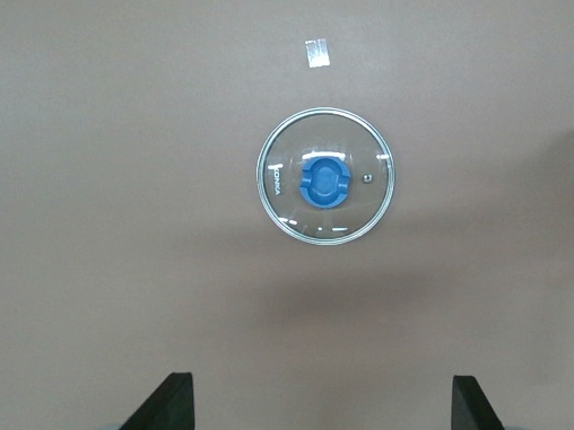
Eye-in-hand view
<question>In the left-right direction, how far is the blue knob at pixel (x=324, y=174) from the fingers?</question>
<answer>left 2.2 centimeters</answer>
<question>Which vertical adjustment, up or down in the camera picture, aims the jaws straight at the blue knob at pixel (x=324, y=174)?</question>
<answer>up</answer>
<question>After a 50 centimeters push forward along its pointing axis, is the end effector still shy of the blue knob at pixel (x=324, y=174)? (Y/N)</question>
<answer>N</answer>
